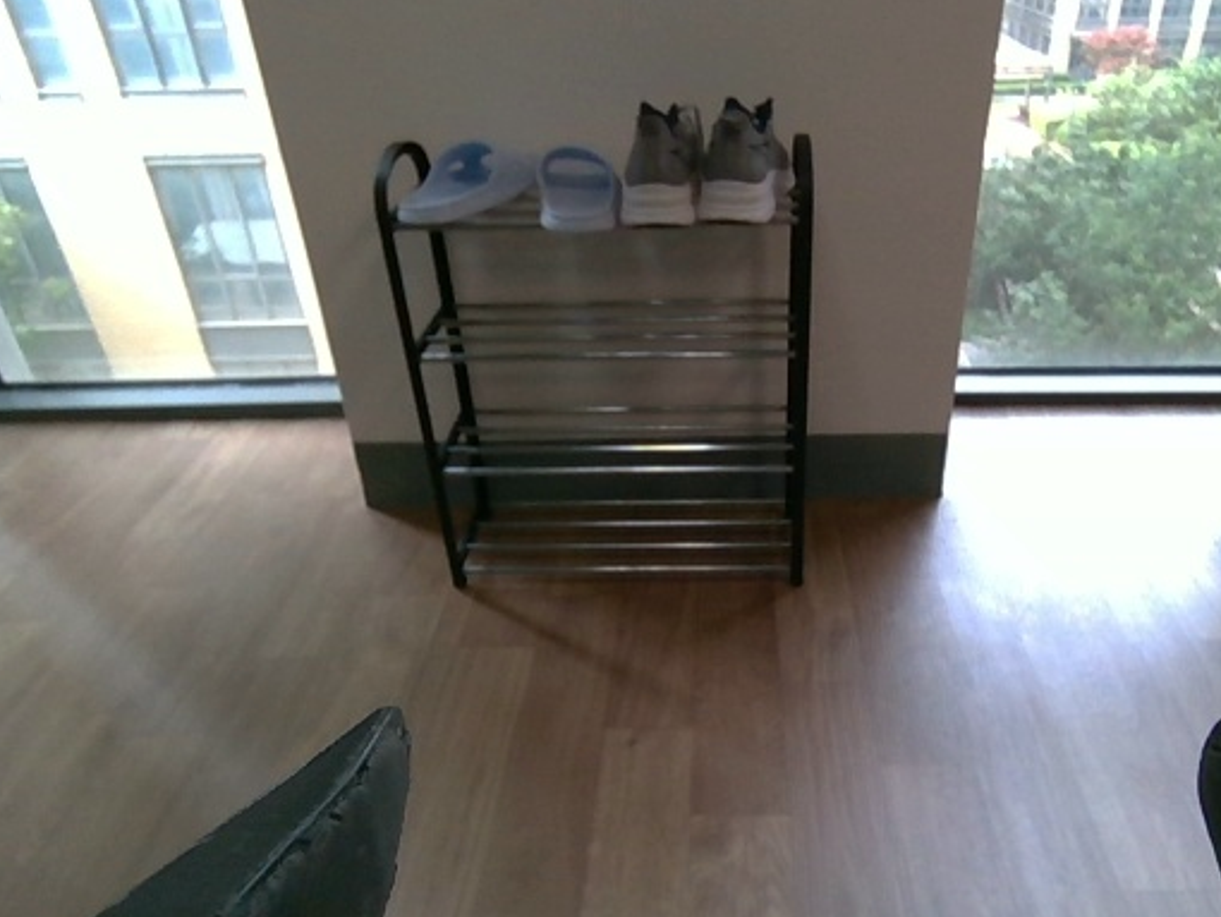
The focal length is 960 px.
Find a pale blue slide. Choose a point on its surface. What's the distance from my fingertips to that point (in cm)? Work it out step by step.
Where the fingertips would meet: at (803, 743), depth ≈ 10.0 cm
Pale blue slide: at (463, 180), depth ≈ 115.0 cm
Ahead = object depth − fingertip depth = 115.0 − 10.0 = 105.0 cm
Right of the fingertips ≈ -32.9 cm
Down from the fingertips ≈ -44.4 cm
Distance = √(ahead² + right² + down²) = √(105.0² + (-32.9)² + (-44.4)²) = 118.7 cm
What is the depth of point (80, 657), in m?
1.220
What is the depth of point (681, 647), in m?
1.226
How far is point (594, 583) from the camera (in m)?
1.341
